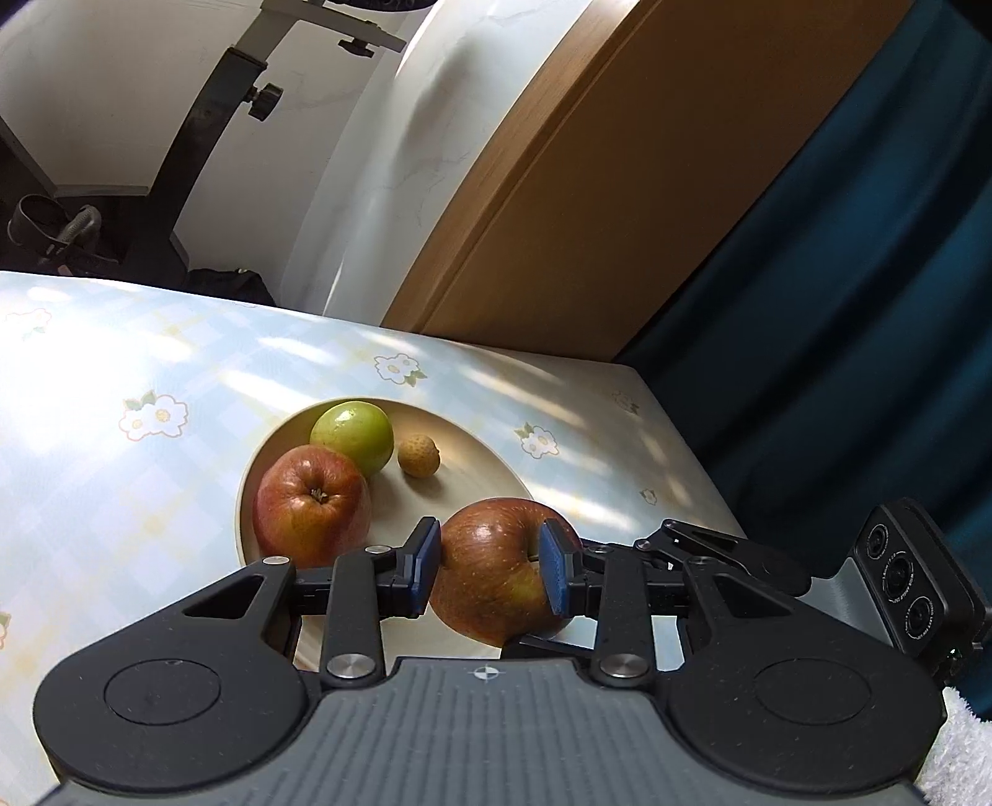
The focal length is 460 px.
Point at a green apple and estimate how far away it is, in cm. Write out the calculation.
Position in the image: (352, 434)
Edge pixels: (324, 412), (392, 455)
Apparent span = sqrt((392 - 324)^2 + (455 - 412)^2) = 80 px
True span: about 4.5 cm
Distance from the camera = focal length * true span / apparent span = 460 * 4.5 / 80 = 25.9 cm
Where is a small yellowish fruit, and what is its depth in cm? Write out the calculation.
Position in the image: (420, 456)
Edge pixels: (419, 433), (419, 479)
Apparent span = 479 - 433 = 46 px
True span: about 3.0 cm
Distance from the camera = focal length * true span / apparent span = 460 * 3.0 / 46 = 30.0 cm
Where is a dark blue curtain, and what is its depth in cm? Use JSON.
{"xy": [856, 279], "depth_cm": 43.1}
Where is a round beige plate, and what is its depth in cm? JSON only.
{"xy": [472, 447], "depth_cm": 32.0}
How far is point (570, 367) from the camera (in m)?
0.541
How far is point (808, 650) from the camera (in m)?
0.054
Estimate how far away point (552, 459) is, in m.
0.400
